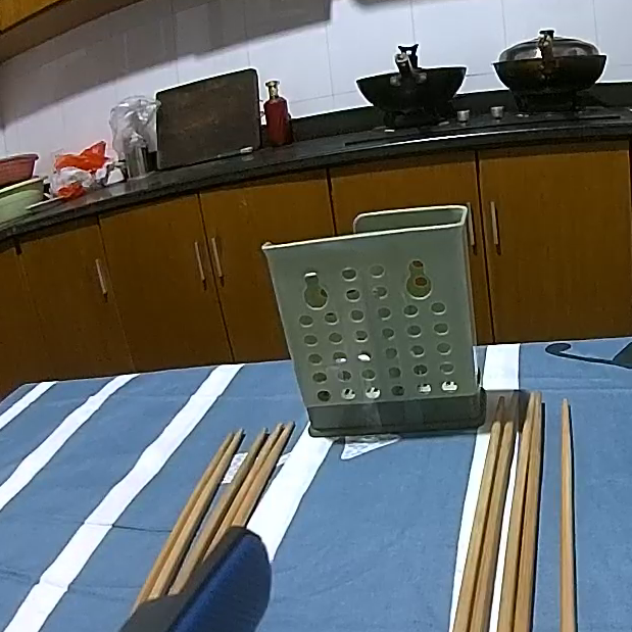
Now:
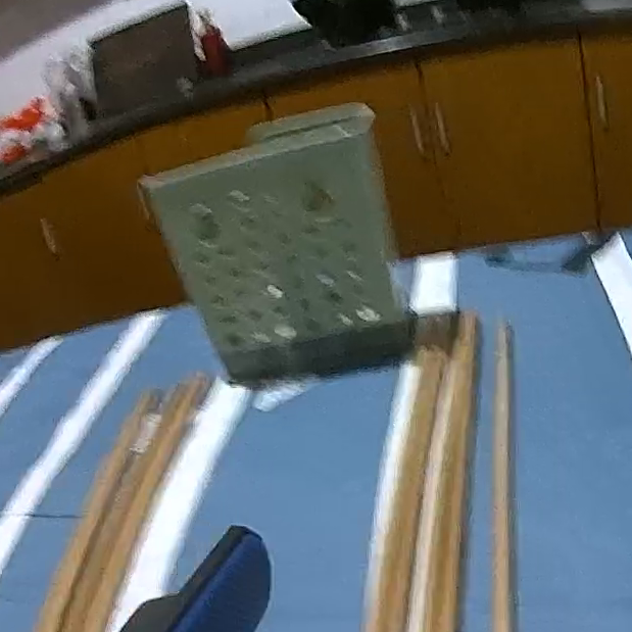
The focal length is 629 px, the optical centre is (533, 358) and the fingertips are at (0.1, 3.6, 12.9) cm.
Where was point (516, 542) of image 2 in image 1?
[577, 578]
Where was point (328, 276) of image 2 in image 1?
[418, 349]
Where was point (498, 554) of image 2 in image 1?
[563, 587]
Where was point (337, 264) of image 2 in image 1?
[427, 340]
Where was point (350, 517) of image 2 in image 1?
[430, 550]
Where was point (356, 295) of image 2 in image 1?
[441, 369]
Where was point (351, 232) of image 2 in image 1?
[443, 313]
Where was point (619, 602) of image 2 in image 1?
out of view
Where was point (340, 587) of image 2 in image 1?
[426, 605]
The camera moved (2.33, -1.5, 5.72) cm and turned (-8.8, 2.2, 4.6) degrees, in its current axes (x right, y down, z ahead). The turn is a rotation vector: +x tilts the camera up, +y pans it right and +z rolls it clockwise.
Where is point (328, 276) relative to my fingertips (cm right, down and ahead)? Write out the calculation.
Match in image 1: (418, 349)
Lens distortion: too large to triangulate
Depth ≈ 35.3 cm
Right of the camera ≈ -12.0 cm
Down from the camera ≈ -4.8 cm
Offset = (right, down, depth) - fingertips = (-12.0, -4.8, 35.3) - (0.1, 3.6, 12.9) = (-12.1, -8.4, 22.4) cm
Between the fingers? no
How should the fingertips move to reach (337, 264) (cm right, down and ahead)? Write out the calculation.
Match in image 1: (427, 340)
Lens distortion: too large to triangulate
Depth ≈ 34.8 cm
Right of the camera ≈ -11.3 cm
Down from the camera ≈ -5.4 cm
Offset = (right, down, depth) - fingertips = (-11.3, -5.4, 34.8) - (0.1, 3.6, 12.9) = (-11.4, -9.0, 21.9) cm
Between the fingers? no
